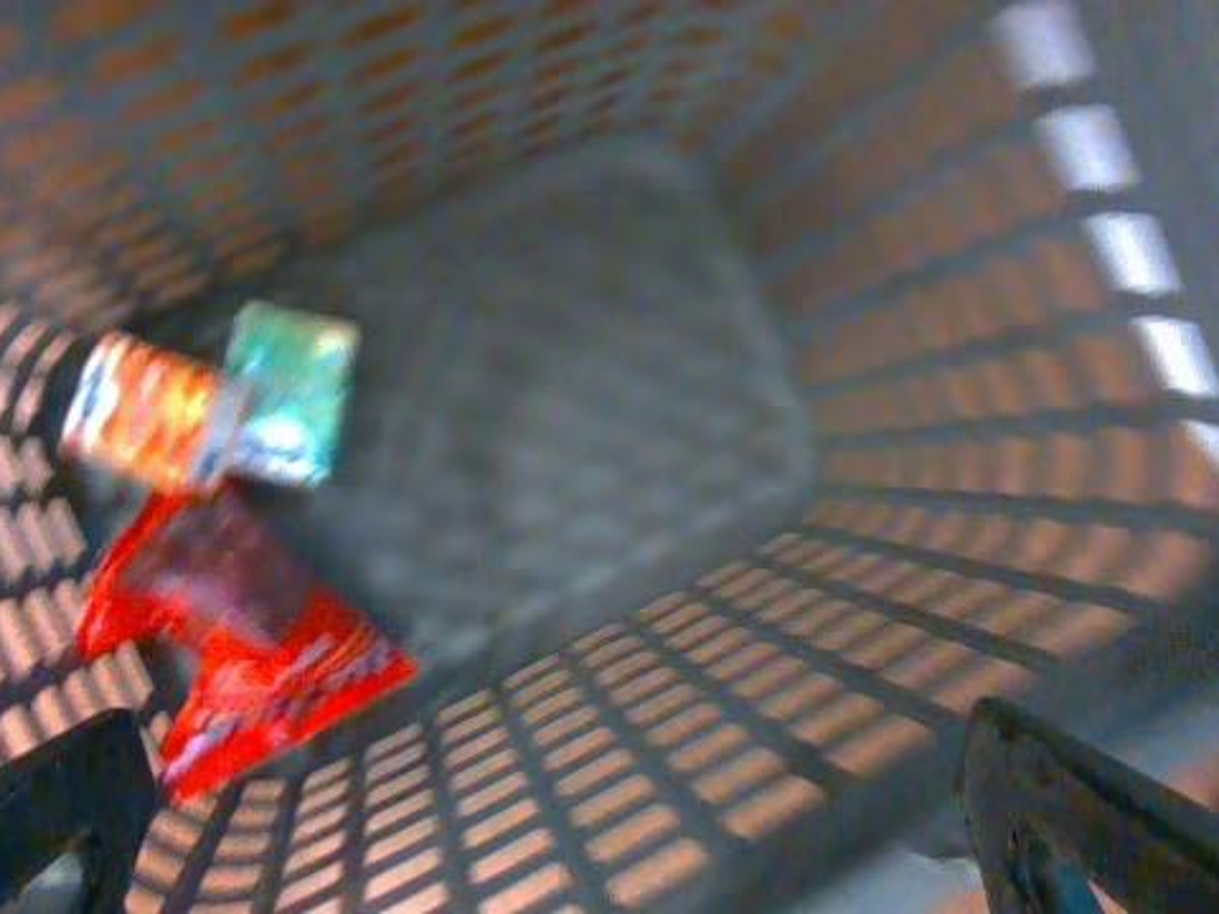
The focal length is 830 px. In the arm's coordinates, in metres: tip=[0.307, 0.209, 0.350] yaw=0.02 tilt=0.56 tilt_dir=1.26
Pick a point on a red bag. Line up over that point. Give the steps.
Red bag: pixel (199, 582)
Going straight down, the gripper lands at: (430, 571)
Gap right in the image ≈ -0.098 m
Gap up in the image ≈ -0.001 m
Image right, in the arm's axes = (cos(yaw), sin(yaw)) = (cos(0.02), sin(0.02)) = (1.000, 0.020)
Image up, in the arm's axes = (-sin(yaw), cos(yaw)) = (-0.020, 1.000)
Move = gap right · image right + gap up · image up = -0.098 · (1.000, 0.020) + (-0.001) · (-0.020, 1.000) = (-0.098, -0.003) m
New position = tip + move = (0.307, 0.209) + (-0.098, -0.003) = (0.209, 0.206) m
Distance to move = √((-0.098)² + (-0.003)²) = 0.098 m
Already lined up (within 0.02 m)? 0.098 ≥ 0.02, so no
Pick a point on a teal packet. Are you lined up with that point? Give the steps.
Teal packet: pixel (290, 351)
Going straight down, the gripper lands at: (430, 571)
Gap right in the image ≈ -0.067 m
Gap up in the image ≈ 0.102 m
Image right, in the arm's axes = (cos(yaw), sin(yaw)) = (cos(0.02), sin(0.02)) = (1.000, 0.020)
Image up, in the arm's axes = (-sin(yaw), cos(yaw)) = (-0.020, 1.000)
Move = gap right · image right + gap up · image up = -0.067 · (1.000, 0.020) + 0.102 · (-0.020, 1.000) = (-0.069, 0.101) m
New position = tip + move = (0.307, 0.209) + (-0.069, 0.101) = (0.238, 0.310) m
Distance to move = √((-0.069)² + 0.101²) = 0.122 m
Lined up (within 0.02 m)? 0.122 ≥ 0.02, so no
